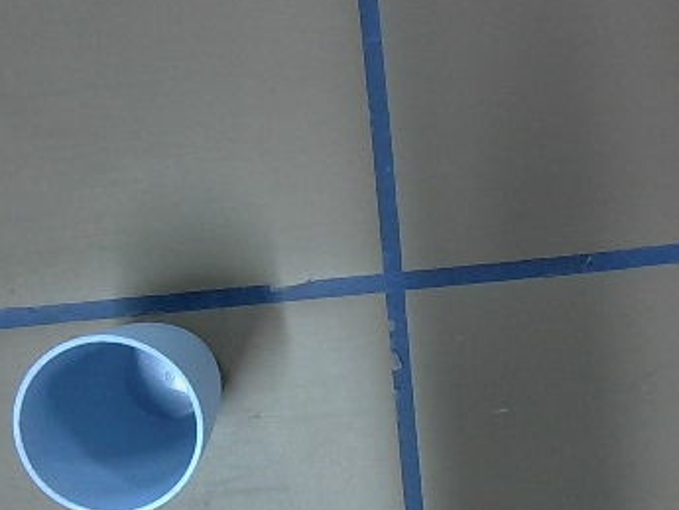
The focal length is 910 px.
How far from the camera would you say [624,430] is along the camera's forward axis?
47.3 centimetres

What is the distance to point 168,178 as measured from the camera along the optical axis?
1.551ft

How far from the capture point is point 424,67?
462mm

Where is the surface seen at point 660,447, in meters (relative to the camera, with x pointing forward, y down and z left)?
(0.473, 0.103, -0.171)

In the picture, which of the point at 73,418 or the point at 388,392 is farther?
the point at 388,392

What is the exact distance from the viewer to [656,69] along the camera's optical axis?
0.456m

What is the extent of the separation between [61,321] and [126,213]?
0.067 metres

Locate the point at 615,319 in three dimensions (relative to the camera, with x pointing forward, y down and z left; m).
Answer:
(0.468, 0.034, -0.144)

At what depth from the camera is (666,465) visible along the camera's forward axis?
474mm

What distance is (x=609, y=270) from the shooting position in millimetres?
466

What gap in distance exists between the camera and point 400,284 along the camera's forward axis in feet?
1.549

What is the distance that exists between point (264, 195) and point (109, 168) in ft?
0.262

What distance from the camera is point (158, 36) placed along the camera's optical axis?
46.6 cm

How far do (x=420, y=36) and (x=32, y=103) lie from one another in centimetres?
19.7

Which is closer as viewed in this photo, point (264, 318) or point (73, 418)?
point (73, 418)

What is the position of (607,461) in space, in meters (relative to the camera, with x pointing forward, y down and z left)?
(0.475, 0.111, -0.143)

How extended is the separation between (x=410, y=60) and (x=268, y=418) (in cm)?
19.9

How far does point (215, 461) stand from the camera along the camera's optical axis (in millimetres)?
486

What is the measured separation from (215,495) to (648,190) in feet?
0.915

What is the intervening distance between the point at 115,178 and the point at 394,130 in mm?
144
